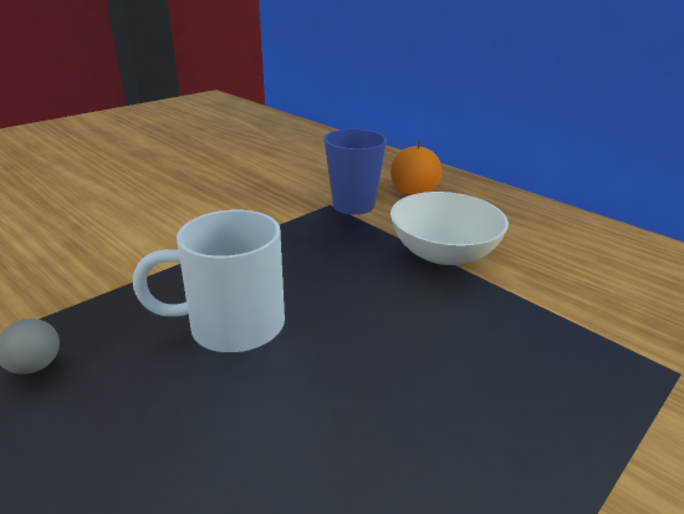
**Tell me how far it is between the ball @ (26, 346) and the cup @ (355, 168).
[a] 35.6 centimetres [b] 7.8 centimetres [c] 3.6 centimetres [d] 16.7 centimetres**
a

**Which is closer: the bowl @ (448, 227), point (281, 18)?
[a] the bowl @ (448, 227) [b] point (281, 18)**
a

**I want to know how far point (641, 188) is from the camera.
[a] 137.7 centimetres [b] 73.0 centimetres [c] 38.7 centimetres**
b

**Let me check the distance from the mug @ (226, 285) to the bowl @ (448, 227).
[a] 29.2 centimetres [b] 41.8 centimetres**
a

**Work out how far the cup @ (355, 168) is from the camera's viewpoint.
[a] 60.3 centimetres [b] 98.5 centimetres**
a

